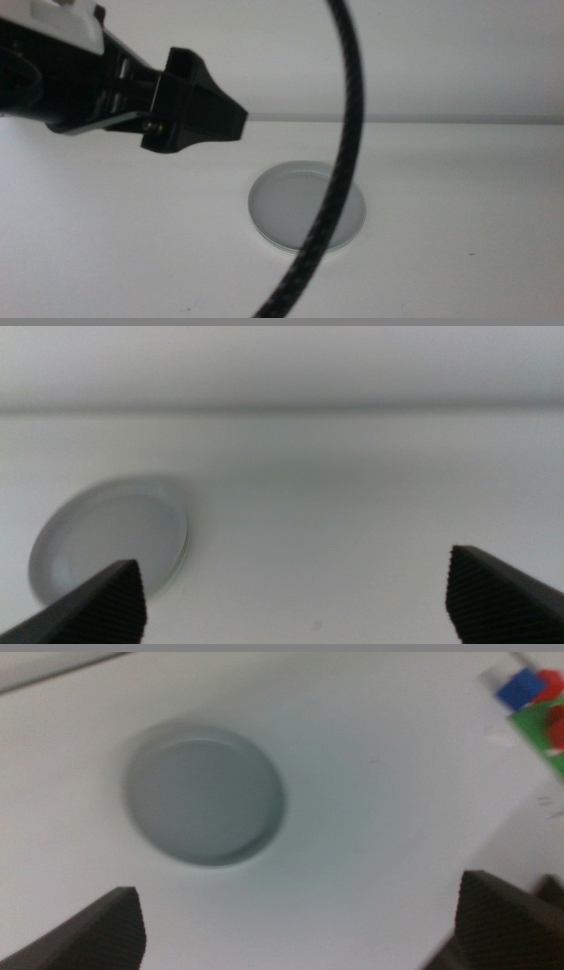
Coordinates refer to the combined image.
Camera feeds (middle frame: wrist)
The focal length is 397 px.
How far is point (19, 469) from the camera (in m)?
0.602
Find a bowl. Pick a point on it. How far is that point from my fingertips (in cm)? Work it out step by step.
Where the fingertips would meet: pixel (301, 595), depth ≈ 11.9 cm
Bowl: pixel (105, 542), depth ≈ 49.9 cm
Forward = object depth − fingertip depth = 49.9 − 11.9 = 38.0 cm
Right of the fingertips ≈ -22.1 cm
Down from the fingertips ≈ 3.7 cm
Total distance = √(forward² + right² + down²) = √(38.0² + (-22.1)² + 3.7²) = 44.1 cm
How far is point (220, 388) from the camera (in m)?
0.682
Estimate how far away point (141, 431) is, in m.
0.643
